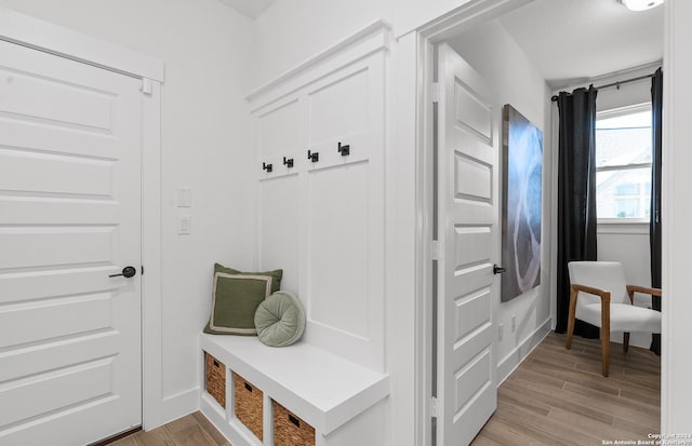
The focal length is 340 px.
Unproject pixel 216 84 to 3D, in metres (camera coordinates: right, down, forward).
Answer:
(-0.88, -0.94, 2.30)

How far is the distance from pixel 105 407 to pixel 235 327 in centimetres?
76

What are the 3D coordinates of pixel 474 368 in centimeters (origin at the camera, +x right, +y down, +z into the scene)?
(70, 79, 185)

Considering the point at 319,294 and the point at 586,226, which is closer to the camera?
the point at 319,294

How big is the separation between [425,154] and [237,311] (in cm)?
147

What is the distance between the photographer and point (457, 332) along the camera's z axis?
1.70 metres

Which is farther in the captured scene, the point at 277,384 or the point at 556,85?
the point at 556,85

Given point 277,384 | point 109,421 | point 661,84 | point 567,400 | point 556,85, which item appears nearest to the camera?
point 277,384

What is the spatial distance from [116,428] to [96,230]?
1103 mm

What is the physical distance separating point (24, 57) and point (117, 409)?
1.87 meters

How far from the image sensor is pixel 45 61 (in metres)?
1.69

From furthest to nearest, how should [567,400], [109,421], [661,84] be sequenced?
[661,84], [567,400], [109,421]

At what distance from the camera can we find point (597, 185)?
3.46 m

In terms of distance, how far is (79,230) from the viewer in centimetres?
178

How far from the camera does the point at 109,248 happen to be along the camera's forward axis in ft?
6.12

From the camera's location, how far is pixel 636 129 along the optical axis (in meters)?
3.27

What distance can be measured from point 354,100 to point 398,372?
1.35 metres

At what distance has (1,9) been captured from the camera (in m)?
1.57

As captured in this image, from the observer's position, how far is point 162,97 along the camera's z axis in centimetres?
206

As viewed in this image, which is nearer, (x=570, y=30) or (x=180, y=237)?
(x=180, y=237)

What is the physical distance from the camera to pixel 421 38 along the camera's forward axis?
4.99 feet

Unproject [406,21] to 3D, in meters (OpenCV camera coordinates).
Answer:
(0.27, -0.91, 1.53)

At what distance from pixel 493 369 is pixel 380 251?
46.0 inches
